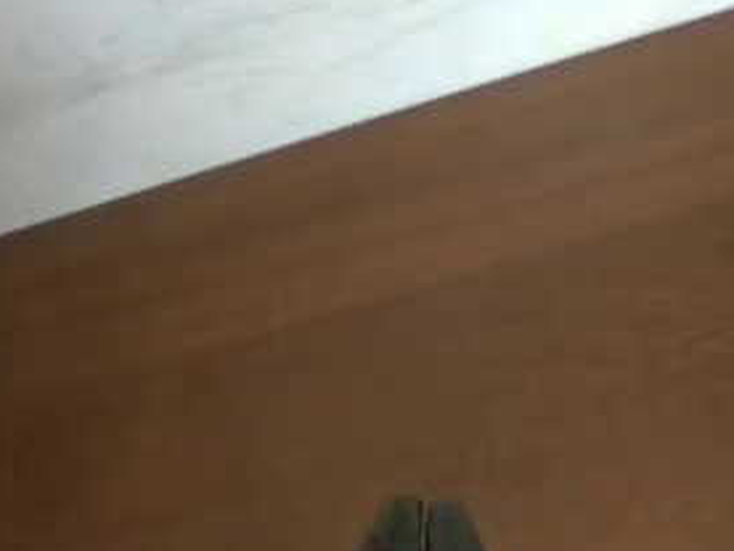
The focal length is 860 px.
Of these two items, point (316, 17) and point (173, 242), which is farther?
point (173, 242)

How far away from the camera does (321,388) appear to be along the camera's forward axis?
592 millimetres

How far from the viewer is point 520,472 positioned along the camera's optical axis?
1.724ft

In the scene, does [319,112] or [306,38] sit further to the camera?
[319,112]

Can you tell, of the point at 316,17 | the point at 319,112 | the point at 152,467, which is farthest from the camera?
the point at 319,112

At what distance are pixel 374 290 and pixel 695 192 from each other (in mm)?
231

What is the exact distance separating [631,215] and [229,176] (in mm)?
316

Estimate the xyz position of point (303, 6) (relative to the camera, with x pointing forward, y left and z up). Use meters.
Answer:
(0.560, 0.041, 0.176)

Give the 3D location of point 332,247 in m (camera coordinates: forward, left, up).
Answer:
(0.636, 0.024, 0.021)

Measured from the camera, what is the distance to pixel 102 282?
687 mm

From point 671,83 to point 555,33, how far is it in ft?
0.304

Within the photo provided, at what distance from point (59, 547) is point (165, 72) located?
328 millimetres

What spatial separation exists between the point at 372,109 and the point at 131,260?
0.726ft

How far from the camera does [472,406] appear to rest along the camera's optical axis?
55.3 cm

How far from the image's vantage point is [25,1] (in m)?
0.528

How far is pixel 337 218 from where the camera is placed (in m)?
0.645

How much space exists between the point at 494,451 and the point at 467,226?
0.161m

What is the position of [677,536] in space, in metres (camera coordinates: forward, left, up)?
(0.482, -0.177, -0.149)

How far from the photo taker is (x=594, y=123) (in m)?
0.611

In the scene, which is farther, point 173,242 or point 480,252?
point 173,242

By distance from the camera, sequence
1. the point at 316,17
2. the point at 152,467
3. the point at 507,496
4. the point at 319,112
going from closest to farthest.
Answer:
1. the point at 507,496
2. the point at 316,17
3. the point at 152,467
4. the point at 319,112

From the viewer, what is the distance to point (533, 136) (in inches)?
24.52

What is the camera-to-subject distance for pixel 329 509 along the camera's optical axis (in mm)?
554
